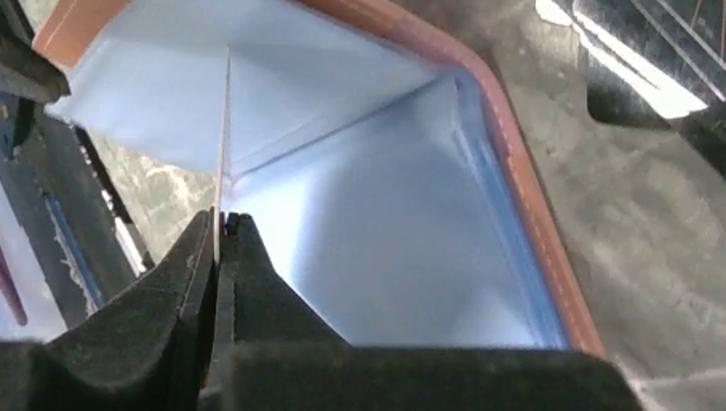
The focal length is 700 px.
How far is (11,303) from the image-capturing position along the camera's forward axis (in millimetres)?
460

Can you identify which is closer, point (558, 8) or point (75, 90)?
point (558, 8)

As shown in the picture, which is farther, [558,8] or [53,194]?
[53,194]

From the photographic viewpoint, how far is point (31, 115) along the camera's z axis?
0.37 metres

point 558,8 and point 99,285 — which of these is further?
point 99,285

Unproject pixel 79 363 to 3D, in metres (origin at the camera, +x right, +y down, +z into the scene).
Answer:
(-0.028, 0.016, 0.068)

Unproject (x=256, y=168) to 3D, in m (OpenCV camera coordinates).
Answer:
(-0.032, -0.011, 0.203)

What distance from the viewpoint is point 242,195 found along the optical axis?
21.4 cm

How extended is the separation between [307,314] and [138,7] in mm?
78

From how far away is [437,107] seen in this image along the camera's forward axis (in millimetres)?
156

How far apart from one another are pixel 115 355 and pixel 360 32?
0.09 metres

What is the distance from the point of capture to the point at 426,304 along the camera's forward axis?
6.68 inches

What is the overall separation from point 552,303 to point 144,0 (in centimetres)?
10.3

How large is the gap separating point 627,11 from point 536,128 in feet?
0.11

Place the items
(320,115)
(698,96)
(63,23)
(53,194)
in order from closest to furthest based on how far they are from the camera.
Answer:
1. (698,96)
2. (63,23)
3. (320,115)
4. (53,194)

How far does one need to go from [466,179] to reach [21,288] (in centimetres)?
39.6

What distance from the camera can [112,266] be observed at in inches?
13.00

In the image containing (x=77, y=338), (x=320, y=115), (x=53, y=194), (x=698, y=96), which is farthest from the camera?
(x=53, y=194)

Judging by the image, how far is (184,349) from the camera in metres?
0.08

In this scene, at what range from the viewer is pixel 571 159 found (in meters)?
0.15

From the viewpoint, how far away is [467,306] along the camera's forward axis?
16.2 centimetres

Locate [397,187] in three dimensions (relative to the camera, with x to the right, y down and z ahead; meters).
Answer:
(0.008, -0.004, 0.169)

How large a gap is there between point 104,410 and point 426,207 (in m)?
0.13
